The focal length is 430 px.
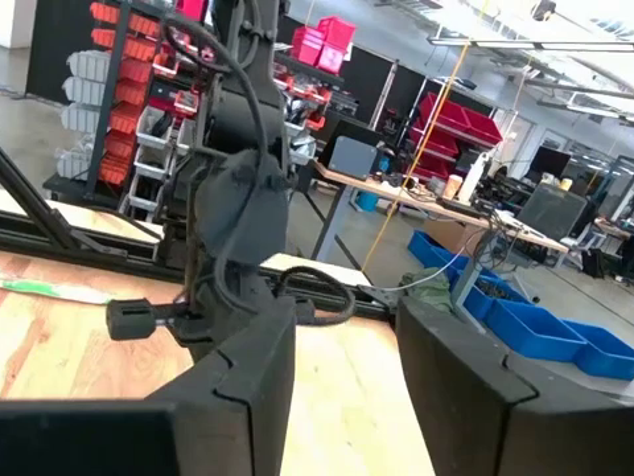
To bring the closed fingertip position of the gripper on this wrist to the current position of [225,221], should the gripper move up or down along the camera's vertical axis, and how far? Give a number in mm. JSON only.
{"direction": "up", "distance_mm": 30}

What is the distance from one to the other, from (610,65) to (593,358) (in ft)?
11.347

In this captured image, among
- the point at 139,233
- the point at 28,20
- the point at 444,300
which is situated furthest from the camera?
the point at 28,20

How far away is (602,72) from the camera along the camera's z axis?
15.453ft

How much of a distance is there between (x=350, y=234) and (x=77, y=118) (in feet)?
7.431

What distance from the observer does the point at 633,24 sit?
4.109 m

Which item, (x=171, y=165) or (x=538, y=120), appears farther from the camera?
(x=538, y=120)

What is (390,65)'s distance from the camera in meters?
4.684

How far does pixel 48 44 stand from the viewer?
11.679ft

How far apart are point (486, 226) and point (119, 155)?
219.7cm

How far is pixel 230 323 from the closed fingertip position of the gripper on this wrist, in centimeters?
21.5

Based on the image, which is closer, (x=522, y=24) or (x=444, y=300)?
(x=444, y=300)

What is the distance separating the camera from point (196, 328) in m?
0.339

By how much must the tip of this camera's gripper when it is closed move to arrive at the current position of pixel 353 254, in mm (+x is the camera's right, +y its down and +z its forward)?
(274, 111, 3247)

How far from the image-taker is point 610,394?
2753mm

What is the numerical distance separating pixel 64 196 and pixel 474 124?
4.079 m

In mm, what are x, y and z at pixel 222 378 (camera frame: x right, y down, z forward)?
(-14, 21, 63)

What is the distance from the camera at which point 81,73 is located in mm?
2243

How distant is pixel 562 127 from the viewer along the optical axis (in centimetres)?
501.6

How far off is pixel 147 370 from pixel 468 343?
0.428 metres

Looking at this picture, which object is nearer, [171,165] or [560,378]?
[560,378]

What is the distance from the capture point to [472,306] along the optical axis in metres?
3.162

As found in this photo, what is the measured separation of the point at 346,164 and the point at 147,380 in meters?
1.941

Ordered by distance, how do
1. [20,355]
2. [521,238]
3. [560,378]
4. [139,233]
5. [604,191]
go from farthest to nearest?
1. [604,191]
2. [521,238]
3. [139,233]
4. [20,355]
5. [560,378]

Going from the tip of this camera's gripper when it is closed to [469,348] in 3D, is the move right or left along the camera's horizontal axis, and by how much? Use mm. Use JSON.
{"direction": "right", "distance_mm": 19}

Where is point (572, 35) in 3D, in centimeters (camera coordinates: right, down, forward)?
(267.0, -212.0, 450.3)

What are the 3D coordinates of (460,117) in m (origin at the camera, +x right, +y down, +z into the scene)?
(1.563, -1.321, 4.701)
